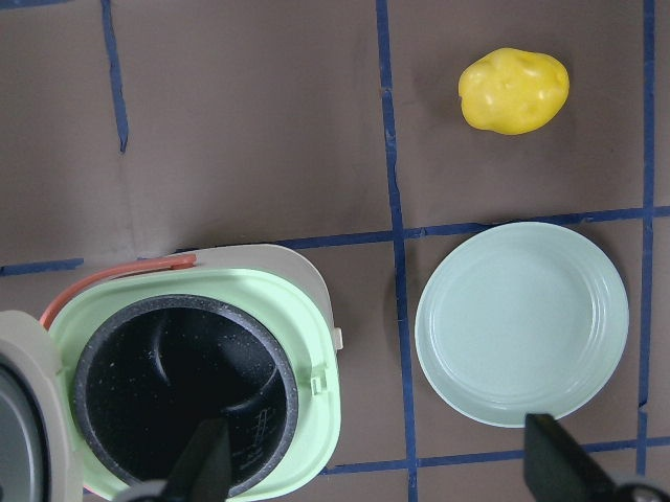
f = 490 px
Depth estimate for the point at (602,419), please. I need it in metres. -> 0.481
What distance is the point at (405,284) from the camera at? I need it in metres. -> 0.459
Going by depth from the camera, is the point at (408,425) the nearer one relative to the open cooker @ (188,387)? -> No.
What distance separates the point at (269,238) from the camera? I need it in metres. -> 0.450
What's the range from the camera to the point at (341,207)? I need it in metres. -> 0.446
